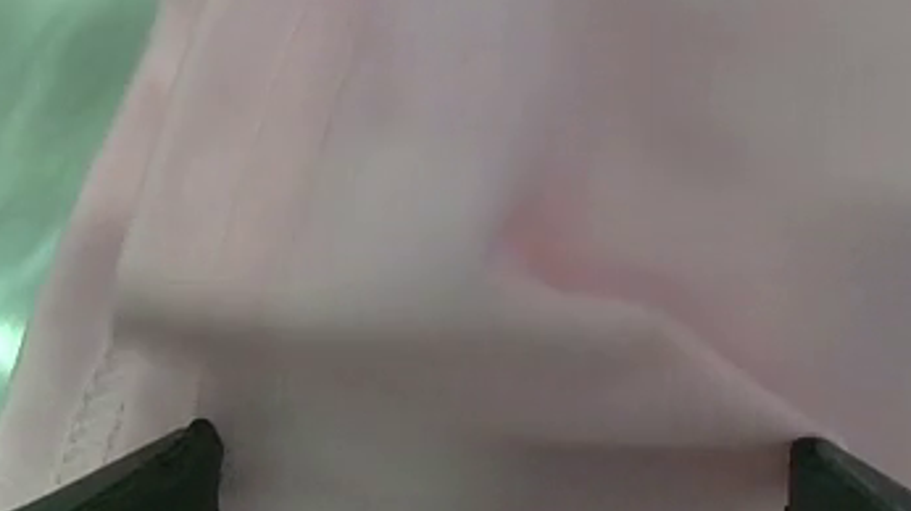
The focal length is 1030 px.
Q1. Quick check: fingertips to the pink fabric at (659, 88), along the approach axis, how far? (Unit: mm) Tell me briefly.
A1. I'd say 39 millimetres.

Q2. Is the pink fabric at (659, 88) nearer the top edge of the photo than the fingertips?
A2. Yes.

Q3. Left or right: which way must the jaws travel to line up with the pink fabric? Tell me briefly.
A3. Should be right.

